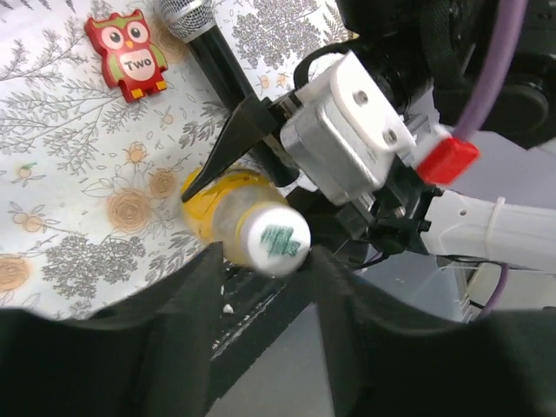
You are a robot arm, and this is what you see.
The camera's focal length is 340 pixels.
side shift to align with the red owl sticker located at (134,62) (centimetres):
12 to the left
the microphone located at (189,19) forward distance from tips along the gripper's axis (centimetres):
24
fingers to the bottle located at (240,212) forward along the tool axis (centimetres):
2
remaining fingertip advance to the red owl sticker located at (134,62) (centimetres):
21
